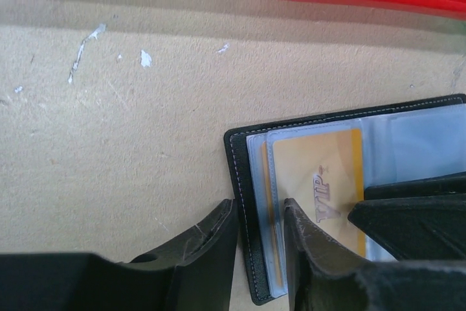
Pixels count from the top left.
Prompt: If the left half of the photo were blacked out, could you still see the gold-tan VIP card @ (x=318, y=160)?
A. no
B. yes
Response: B

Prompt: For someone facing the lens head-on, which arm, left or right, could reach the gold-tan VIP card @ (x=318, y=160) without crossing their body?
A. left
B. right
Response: A

